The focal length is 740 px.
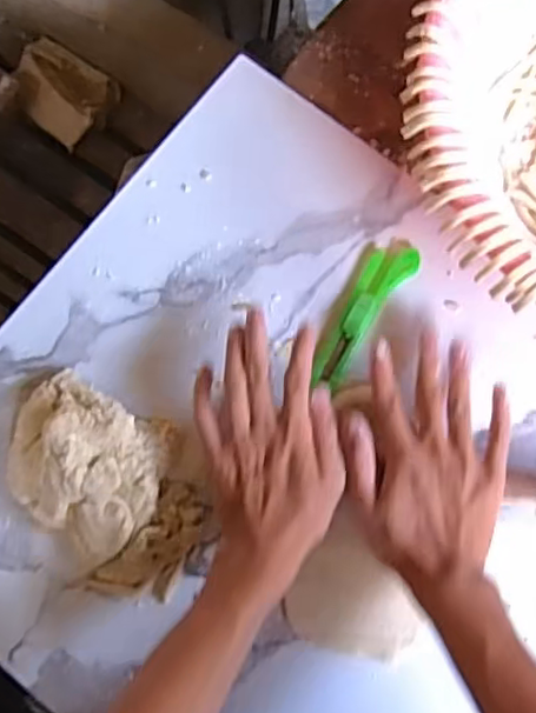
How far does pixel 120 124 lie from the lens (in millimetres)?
1030

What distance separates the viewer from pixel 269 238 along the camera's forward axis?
0.60 m

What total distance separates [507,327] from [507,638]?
23.5 centimetres

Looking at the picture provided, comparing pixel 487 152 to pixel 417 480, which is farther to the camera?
pixel 487 152

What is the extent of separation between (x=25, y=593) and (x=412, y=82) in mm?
477

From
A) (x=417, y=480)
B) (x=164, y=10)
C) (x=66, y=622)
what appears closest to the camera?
(x=417, y=480)

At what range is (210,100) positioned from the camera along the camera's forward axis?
24.48 inches

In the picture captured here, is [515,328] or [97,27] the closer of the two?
[515,328]

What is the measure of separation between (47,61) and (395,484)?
820 millimetres

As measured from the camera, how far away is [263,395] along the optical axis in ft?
1.74

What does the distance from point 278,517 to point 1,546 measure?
0.23 meters

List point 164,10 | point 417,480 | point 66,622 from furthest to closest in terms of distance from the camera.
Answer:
point 164,10
point 66,622
point 417,480

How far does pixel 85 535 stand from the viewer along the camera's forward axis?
0.57 meters

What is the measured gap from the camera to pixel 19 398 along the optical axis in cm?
60.7

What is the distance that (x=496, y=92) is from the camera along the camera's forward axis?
61.2 centimetres

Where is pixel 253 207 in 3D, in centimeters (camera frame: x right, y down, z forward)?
(-1.1, -12.4, 61.0)

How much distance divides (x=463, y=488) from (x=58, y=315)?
0.34 meters

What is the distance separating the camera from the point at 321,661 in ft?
1.86

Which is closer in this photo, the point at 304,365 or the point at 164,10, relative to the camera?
the point at 304,365

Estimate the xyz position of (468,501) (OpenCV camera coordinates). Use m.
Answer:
(0.138, 0.099, 0.514)

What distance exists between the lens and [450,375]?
0.55 metres

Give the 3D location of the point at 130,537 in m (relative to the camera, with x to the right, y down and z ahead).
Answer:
(-0.100, 0.131, 0.560)

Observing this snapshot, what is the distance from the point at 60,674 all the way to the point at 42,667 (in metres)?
0.01
